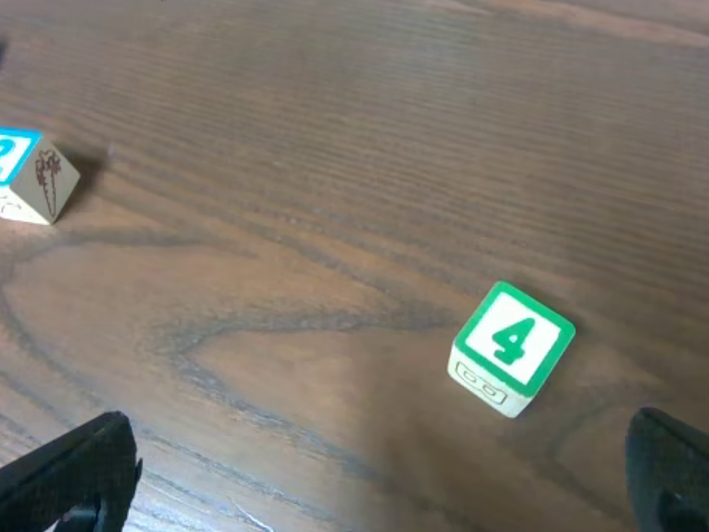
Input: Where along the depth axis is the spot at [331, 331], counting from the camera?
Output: 7.8 inches
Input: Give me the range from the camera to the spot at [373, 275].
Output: 8.2 inches
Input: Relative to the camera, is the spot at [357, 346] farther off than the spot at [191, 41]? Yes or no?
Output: no
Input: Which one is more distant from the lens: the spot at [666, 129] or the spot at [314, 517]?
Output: the spot at [666, 129]
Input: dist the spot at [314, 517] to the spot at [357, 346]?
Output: 2.4 inches
